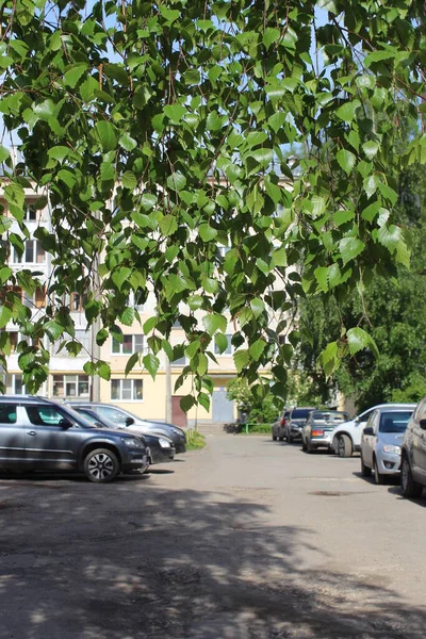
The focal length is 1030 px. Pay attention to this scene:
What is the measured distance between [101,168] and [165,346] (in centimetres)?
85

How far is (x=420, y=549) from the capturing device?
449 inches

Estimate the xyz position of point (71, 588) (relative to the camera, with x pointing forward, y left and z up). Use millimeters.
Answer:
(8867, 1214, -2314)

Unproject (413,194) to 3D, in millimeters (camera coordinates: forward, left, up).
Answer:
(43719, -8517, 5309)

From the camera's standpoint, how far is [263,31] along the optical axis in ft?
14.8

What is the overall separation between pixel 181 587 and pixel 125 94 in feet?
17.1

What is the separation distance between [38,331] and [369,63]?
212cm

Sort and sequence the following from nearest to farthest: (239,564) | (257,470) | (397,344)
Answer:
(239,564) → (257,470) → (397,344)

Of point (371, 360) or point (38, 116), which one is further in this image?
point (371, 360)

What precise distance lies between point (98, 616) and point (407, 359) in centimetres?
3698

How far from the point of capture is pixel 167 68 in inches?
199

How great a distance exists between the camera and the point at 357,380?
4512 cm

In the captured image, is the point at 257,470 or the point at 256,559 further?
the point at 257,470

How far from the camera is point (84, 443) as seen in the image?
67.9ft

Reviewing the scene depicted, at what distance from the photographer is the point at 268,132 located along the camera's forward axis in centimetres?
421

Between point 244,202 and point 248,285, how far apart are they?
38cm

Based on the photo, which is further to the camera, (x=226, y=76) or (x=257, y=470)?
(x=257, y=470)

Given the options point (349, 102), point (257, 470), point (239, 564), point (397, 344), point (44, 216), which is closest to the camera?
point (349, 102)

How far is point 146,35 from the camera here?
4.73 metres

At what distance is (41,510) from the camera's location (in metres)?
15.1

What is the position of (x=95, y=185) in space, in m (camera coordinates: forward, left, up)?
(5.29, 0.60, 0.69)

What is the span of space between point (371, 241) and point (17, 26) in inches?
93.5

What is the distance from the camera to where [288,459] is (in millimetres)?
32500
